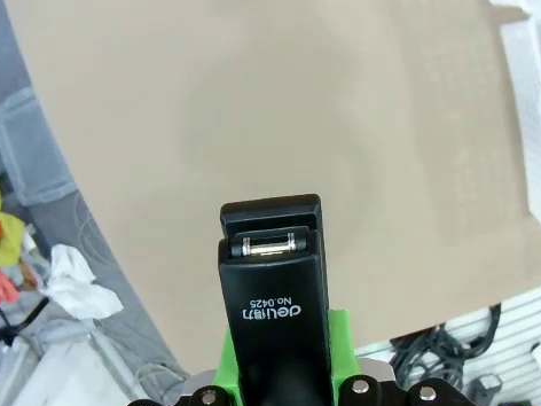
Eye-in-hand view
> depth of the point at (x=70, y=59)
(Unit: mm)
344mm
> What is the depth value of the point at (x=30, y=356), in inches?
62.3in
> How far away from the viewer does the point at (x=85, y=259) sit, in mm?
1482mm
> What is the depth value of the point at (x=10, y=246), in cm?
128.7cm
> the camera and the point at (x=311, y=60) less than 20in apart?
yes
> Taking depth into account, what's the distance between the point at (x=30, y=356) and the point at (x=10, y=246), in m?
0.637m
